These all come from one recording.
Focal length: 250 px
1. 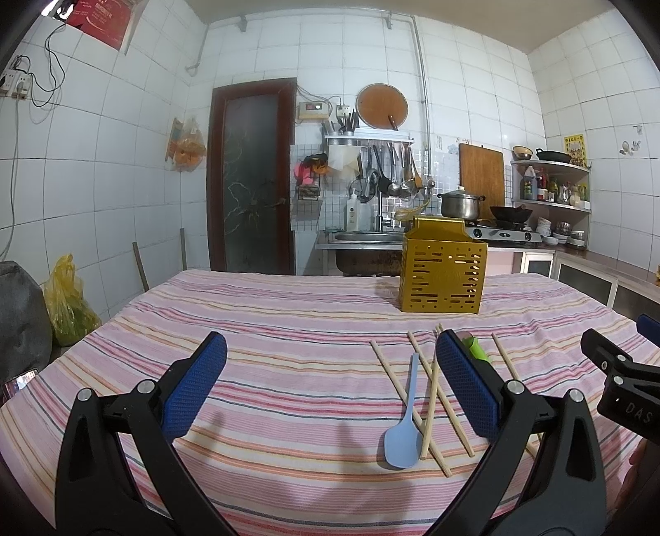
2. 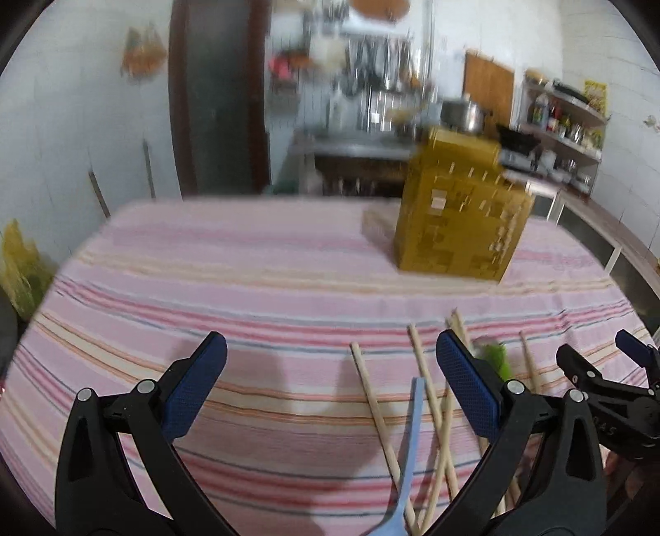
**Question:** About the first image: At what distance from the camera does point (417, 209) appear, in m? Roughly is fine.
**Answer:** around 1.6 m

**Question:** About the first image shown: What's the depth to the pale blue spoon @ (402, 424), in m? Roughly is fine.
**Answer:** around 0.2 m

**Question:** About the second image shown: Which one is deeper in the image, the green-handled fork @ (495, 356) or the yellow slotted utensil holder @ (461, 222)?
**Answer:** the yellow slotted utensil holder

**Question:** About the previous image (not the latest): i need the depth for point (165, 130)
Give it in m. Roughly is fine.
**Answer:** around 1.3 m

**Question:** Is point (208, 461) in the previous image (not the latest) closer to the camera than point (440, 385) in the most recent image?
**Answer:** yes

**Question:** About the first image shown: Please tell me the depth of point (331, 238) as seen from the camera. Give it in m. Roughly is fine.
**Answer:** around 1.3 m

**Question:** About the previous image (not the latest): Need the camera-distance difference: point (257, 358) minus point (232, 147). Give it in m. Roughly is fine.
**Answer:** around -1.3 m

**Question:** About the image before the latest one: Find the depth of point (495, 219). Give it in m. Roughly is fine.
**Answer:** around 1.6 m

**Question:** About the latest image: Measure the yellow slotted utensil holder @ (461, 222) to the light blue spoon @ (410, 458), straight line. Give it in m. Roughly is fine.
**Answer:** around 0.2 m

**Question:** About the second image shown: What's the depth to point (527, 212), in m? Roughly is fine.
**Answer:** around 0.2 m

